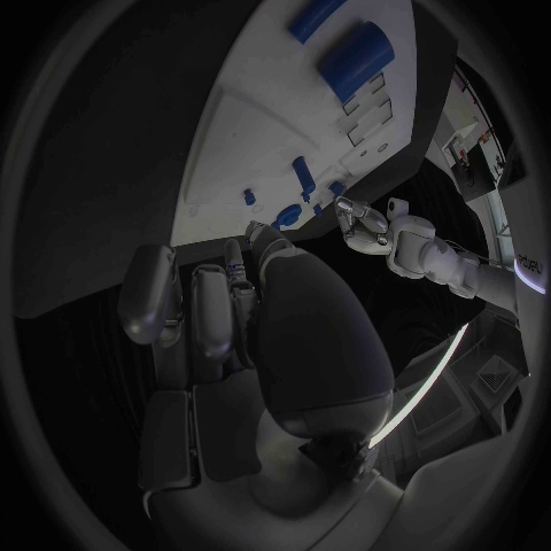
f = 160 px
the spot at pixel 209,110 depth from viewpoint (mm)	90
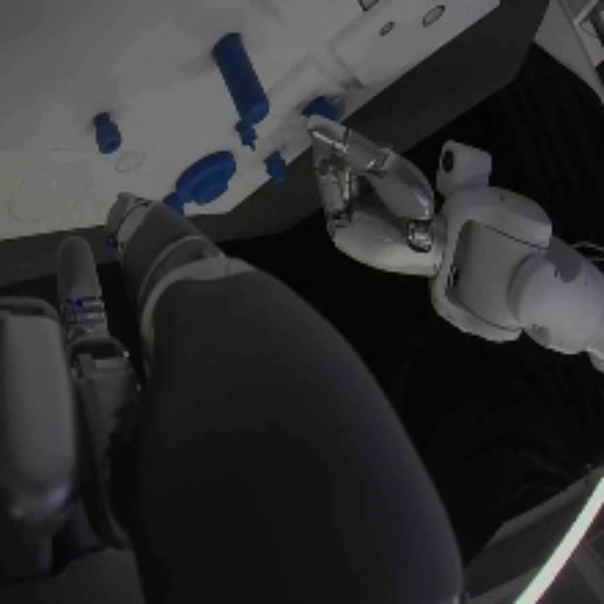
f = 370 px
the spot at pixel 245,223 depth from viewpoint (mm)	646
